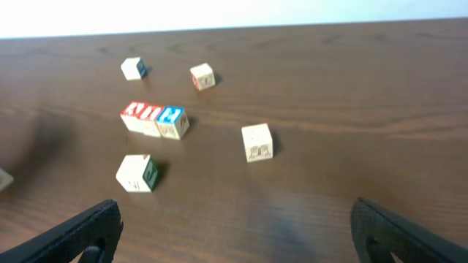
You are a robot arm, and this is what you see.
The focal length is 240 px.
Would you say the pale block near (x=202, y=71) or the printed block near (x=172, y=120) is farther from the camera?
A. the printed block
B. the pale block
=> B
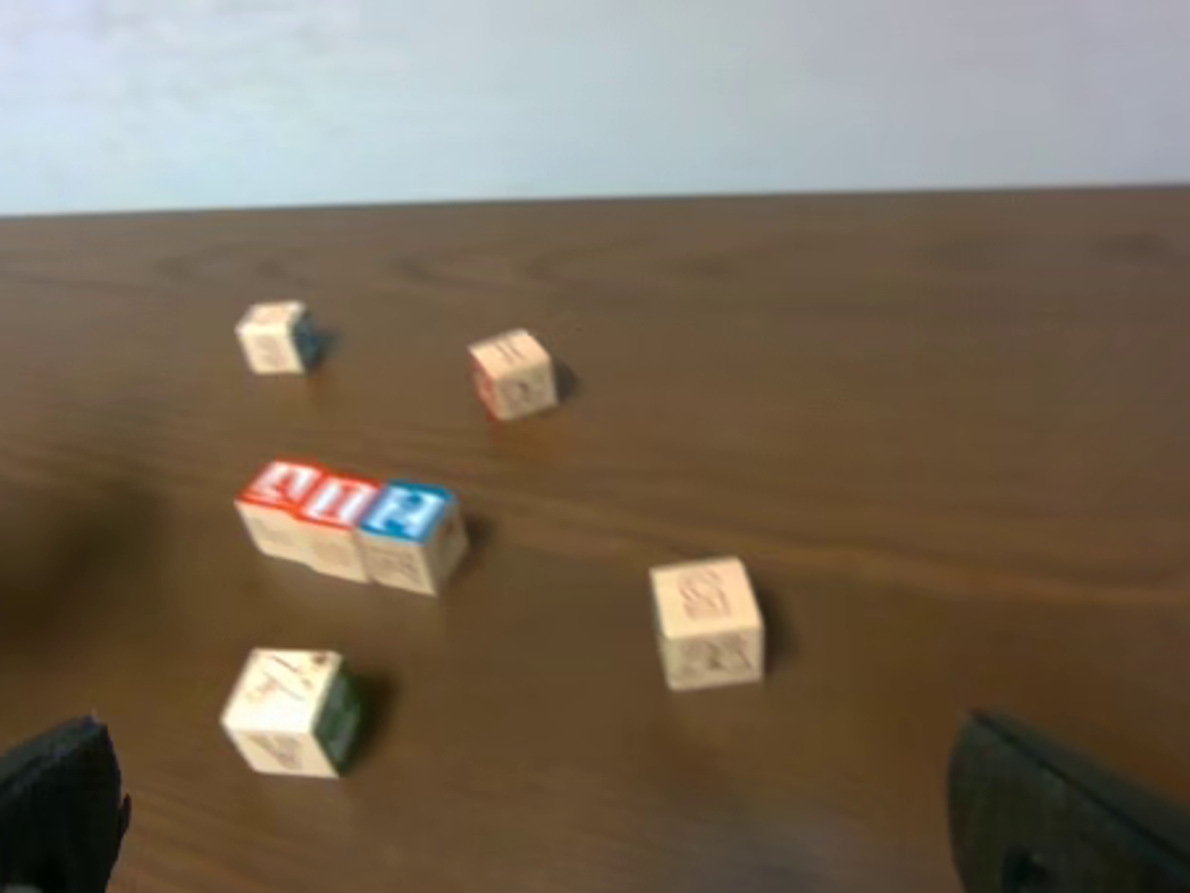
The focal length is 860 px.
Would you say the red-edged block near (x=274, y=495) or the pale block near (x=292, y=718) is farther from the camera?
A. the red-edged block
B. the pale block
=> A
